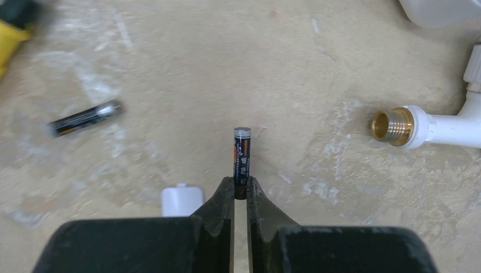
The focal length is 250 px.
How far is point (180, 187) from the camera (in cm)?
16.5
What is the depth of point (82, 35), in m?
0.141
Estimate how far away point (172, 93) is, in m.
0.153
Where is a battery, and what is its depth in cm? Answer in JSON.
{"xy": [109, 109], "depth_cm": 14.4}
